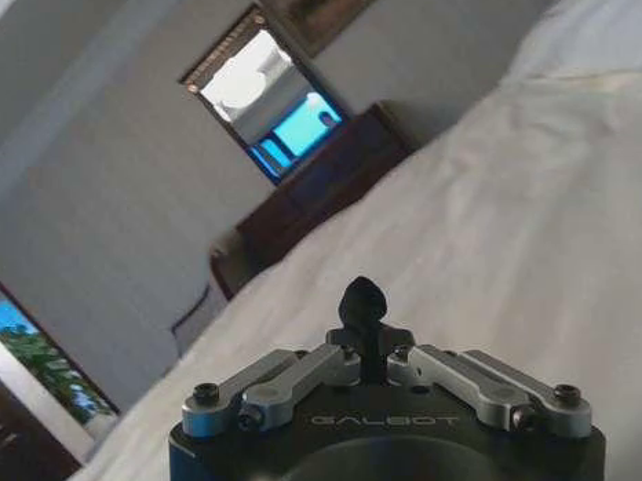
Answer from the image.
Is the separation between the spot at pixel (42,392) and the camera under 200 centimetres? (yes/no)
no
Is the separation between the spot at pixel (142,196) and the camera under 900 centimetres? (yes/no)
yes
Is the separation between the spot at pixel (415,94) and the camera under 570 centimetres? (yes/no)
yes
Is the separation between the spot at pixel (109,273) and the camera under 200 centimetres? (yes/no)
no
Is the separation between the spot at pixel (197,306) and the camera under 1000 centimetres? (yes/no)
yes
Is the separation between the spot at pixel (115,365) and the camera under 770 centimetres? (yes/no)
yes
